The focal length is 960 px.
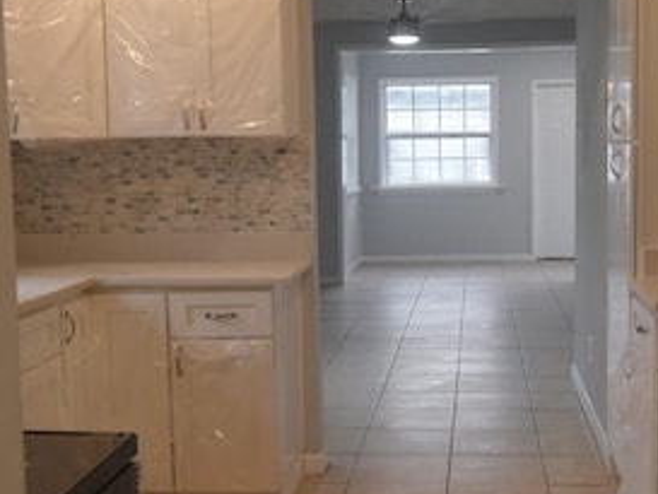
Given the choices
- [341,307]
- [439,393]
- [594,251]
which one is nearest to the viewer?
[594,251]

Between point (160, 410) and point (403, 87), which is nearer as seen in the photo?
point (160, 410)

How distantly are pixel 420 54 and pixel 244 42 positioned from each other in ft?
22.5

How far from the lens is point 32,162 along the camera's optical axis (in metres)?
4.05

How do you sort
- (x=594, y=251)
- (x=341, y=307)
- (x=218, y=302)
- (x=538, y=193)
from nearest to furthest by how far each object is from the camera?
(x=218, y=302)
(x=594, y=251)
(x=341, y=307)
(x=538, y=193)

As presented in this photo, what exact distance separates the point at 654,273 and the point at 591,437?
142cm

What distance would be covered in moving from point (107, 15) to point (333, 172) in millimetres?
5233

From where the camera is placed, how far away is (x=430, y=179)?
34.2ft

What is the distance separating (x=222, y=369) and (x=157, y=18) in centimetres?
130

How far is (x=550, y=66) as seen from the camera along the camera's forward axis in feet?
32.8

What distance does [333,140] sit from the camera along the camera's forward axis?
8683mm

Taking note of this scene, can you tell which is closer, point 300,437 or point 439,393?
point 300,437

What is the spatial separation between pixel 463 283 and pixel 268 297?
5864 mm

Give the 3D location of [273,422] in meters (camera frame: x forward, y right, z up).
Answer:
(3.44, -0.19, -0.62)

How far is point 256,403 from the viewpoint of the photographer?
3426mm

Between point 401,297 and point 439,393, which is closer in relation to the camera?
point 439,393

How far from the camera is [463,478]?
3818 mm

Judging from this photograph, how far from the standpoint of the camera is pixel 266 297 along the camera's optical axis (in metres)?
3.40

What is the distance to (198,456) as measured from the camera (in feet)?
11.4

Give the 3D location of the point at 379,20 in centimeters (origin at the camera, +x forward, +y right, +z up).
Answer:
(842, 45, 200)

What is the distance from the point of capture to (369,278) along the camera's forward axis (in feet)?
31.3

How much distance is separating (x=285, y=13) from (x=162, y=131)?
2.07 feet

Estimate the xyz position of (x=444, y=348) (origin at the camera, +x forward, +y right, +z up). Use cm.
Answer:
(624, 76, -66)
